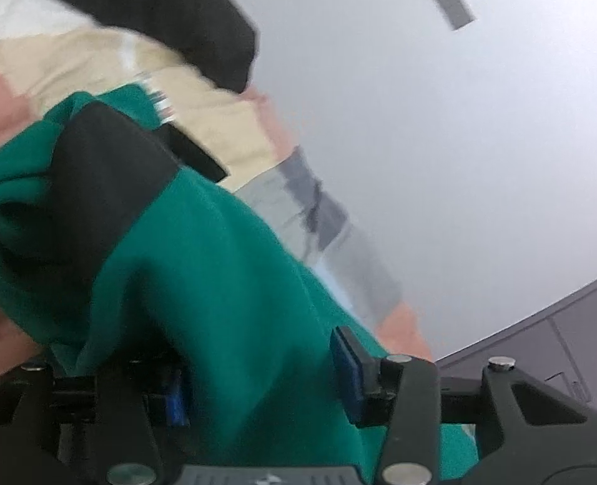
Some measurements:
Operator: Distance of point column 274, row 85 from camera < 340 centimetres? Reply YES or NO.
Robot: YES
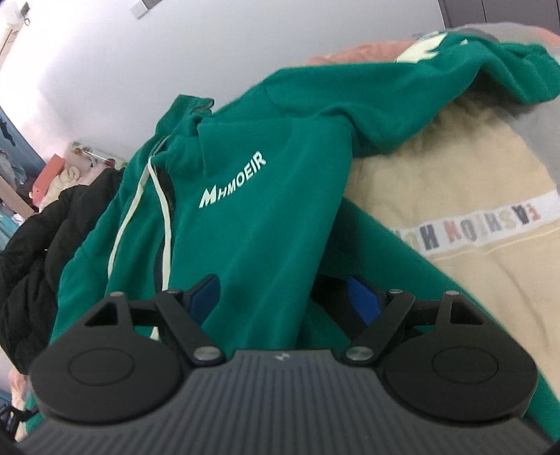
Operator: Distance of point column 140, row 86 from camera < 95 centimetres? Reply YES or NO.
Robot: NO
